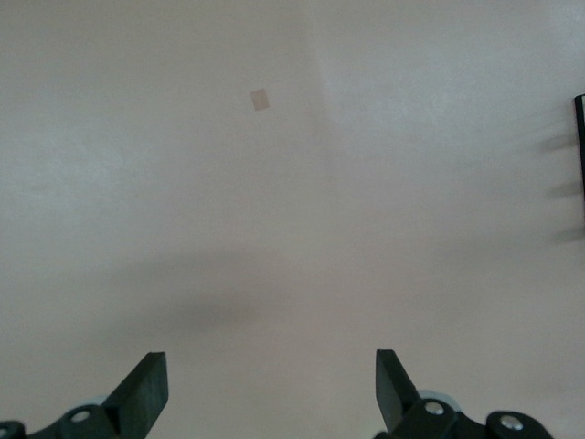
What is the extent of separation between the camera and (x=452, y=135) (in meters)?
0.559

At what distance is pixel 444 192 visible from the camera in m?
0.572

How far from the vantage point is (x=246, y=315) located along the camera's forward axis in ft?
1.987

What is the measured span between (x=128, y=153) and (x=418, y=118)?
46.5 cm

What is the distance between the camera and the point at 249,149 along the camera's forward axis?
1.854 feet

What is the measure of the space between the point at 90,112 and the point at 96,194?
131 mm

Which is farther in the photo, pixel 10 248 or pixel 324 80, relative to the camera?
pixel 10 248

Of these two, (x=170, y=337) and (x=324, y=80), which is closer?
(x=324, y=80)

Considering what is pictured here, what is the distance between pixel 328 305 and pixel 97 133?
18.49 inches

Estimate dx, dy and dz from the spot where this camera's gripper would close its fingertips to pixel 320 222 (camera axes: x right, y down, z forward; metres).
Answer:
(0.051, -0.064, 0.417)

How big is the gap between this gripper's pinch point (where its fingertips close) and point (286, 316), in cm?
45.1

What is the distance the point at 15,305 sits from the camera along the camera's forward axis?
0.607m

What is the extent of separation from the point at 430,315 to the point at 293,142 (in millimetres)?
372

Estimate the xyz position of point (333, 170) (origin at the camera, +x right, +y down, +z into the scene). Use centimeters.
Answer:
(6.1, -8.5, 56.9)

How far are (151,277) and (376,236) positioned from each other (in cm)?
38.4

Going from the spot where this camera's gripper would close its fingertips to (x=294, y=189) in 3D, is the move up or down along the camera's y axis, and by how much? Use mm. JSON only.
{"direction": "up", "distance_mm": 117}

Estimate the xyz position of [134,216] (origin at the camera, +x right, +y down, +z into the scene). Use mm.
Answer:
(-265, -12, 583)

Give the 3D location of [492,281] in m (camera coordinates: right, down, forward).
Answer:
(0.331, 0.097, 0.592)

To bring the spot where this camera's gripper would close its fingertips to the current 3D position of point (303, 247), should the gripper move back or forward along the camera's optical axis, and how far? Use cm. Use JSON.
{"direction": "forward", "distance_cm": 42.3}

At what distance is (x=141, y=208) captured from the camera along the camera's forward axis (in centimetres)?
58.1

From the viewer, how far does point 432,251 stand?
586mm

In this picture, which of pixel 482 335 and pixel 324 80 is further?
pixel 482 335

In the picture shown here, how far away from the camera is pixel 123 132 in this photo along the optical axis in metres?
0.563

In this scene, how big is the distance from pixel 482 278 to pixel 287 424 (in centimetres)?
42.7

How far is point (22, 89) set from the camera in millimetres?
554
